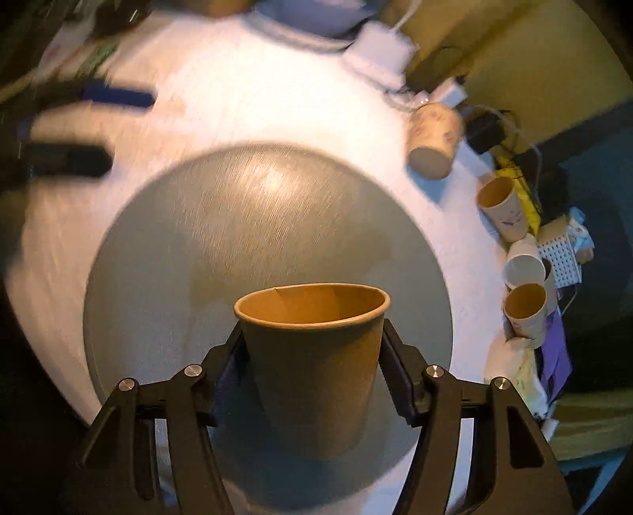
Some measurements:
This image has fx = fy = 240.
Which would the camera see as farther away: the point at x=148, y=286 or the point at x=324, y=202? the point at x=324, y=202
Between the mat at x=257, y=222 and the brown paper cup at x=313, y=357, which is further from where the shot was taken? the mat
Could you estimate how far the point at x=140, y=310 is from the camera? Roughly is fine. ~128mm
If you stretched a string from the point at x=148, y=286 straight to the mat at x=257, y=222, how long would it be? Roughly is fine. ~91mm
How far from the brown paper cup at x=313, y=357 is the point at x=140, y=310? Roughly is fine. ~124mm
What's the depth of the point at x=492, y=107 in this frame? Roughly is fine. ~251mm
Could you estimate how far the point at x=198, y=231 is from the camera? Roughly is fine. ~155mm
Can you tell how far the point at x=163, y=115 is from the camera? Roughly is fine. ~162mm
